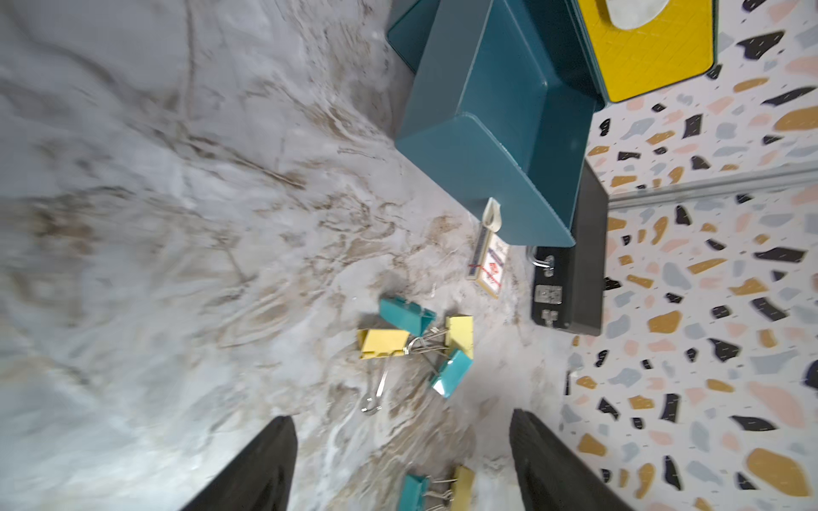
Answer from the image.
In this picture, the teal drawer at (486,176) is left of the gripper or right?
right

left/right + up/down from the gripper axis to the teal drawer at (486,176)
0.061 meters to the right, then 0.048 meters up

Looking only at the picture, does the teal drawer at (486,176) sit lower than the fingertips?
no

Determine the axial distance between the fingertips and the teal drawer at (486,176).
about 0.152 meters

